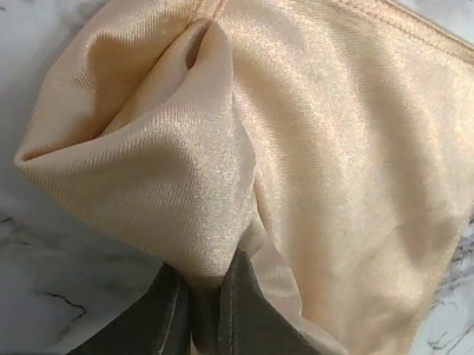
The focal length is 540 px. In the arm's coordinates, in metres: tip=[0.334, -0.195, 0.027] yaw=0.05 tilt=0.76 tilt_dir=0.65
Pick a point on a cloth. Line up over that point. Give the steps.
Cloth: pixel (250, 102)
Where the gripper would land: (185, 243)
Gap right in the picture ~ 0.022 m
Gap up in the picture ~ 0.039 m
Picture right, in the arm's axes = (cos(yaw), sin(yaw)) = (cos(0.05), sin(0.05)) = (0.999, 0.050)
Picture up, in the arm's axes = (-sin(yaw), cos(yaw)) = (-0.050, 0.999)
Move = gap right * picture right + gap up * picture up = 0.022 * (0.999, 0.050) + 0.039 * (-0.050, 0.999) = (0.020, 0.040) m
New position = tip + move = (0.334, -0.195) + (0.020, 0.040) = (0.354, -0.155) m
Length of the move = sqrt(0.020**2 + 0.040**2) = 0.045 m
Lined up before moving (within 0.02 m)? 0.045 >= 0.02, so no
